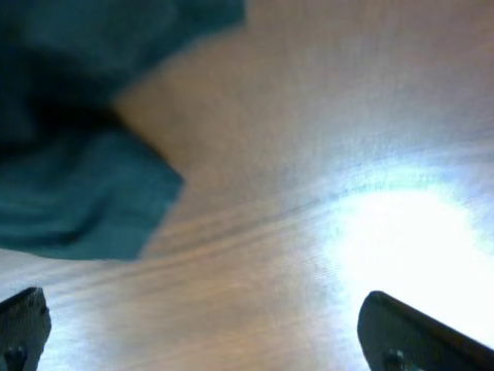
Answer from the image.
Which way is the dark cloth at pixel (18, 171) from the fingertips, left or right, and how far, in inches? Should be 4.4 inches left.
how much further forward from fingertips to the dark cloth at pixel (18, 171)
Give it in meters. 0.110 meters.
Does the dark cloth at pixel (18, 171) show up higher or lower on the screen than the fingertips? In the camera image, the dark cloth at pixel (18, 171) appears higher than the fingertips.
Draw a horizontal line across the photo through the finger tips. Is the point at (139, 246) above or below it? The point at (139, 246) appears above the finger tips in the photo.
